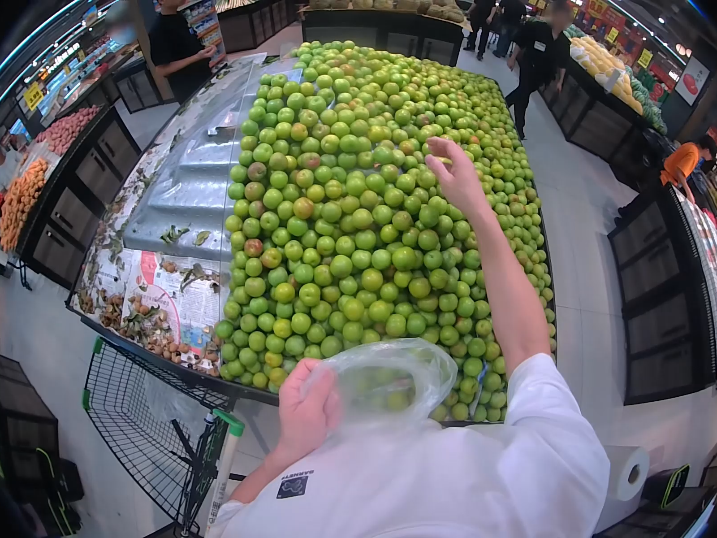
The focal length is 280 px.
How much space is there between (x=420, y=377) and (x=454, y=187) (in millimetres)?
282

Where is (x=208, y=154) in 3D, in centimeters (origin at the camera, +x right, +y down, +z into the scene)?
(-39.0, -29.8, 59.3)

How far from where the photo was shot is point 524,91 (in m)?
1.88

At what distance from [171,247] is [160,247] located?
0.166 feet

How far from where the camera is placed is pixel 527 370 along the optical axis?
278mm

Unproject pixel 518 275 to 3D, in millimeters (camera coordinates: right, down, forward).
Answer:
(230, 8, 350)

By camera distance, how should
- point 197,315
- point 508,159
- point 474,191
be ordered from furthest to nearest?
point 508,159
point 197,315
point 474,191

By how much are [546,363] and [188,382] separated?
1.18 metres

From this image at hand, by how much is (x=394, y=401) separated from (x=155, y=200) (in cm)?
78.5

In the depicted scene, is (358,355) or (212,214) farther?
(212,214)

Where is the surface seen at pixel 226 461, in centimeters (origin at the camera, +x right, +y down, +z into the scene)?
(-31.1, 44.3, 46.8)

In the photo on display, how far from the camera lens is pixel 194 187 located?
60.7 centimetres

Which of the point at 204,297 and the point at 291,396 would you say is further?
the point at 204,297

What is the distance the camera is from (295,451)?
0.894ft

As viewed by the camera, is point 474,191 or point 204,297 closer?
point 474,191

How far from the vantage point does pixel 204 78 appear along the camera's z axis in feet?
4.29

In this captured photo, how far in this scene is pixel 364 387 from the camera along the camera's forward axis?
1.633ft

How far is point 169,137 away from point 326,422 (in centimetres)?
126.1

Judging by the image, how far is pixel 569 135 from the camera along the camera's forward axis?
2.51 metres

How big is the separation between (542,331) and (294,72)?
74.1 cm

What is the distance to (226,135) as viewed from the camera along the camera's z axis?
592mm

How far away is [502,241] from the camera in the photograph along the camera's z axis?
357 mm

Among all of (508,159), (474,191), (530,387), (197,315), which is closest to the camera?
(530,387)
